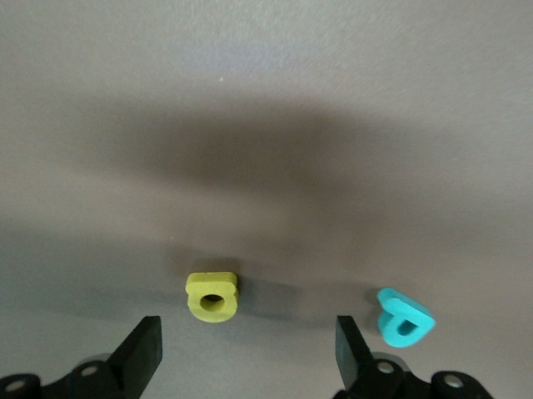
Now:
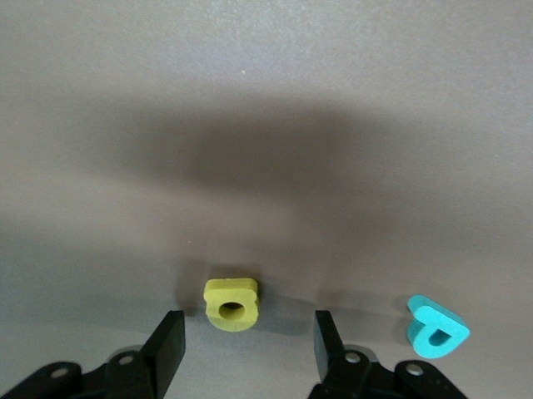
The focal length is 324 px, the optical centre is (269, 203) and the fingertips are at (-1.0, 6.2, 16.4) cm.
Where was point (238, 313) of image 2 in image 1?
[219, 305]
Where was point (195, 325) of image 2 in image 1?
[178, 317]
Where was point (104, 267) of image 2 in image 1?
[91, 261]
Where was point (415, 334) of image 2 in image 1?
[385, 324]
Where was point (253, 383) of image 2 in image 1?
[234, 372]
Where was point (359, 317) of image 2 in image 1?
[330, 307]
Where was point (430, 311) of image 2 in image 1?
[398, 303]
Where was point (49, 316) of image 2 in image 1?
[37, 307]
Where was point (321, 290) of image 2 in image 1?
[297, 283]
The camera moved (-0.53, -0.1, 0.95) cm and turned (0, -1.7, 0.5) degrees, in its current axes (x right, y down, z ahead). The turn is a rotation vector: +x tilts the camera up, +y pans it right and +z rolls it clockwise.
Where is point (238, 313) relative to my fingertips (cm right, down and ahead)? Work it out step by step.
In image 1: (219, 305)
Lens distortion: small
With the camera's turn undone = (219, 305) rotated by (0, 1.7, -0.5) degrees = (230, 305)
Disparity in x = 230 - 238 = -8 px, too small to triangulate
Depth: about 15.0 cm
Right of the camera = (x - centre x) * depth / focal length = (238 - 269) * 15.0 / 324 = -1.4 cm
Down from the camera = (y - centre y) * depth / focal length = (313 - 203) * 15.0 / 324 = 5.1 cm
Offset = (right, down, depth) - fingertips = (-1.4, 5.1, 15.0) - (-1.0, 6.2, 16.4) = (-0.4, -1.1, -1.4) cm
Would closing now pinch that exact spot? maybe
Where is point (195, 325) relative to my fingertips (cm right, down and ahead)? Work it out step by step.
In image 1: (178, 317)
Lens distortion: small
With the camera's turn undone = (178, 317) rotated by (0, 1.7, -0.5) degrees = (189, 317)
Disparity in y = 317 - 325 = -8 px, too small to triangulate
Depth: about 15.7 cm
Right of the camera = (x - centre x) * depth / focal length = (195 - 269) * 15.7 / 324 = -3.6 cm
Down from the camera = (y - centre y) * depth / focal length = (325 - 203) * 15.7 / 324 = 5.9 cm
Offset = (right, down, depth) - fingertips = (-3.6, 5.9, 15.7) - (-1.0, 6.2, 16.4) = (-2.6, -0.3, -0.7) cm
Would closing now pinch that exact spot? maybe
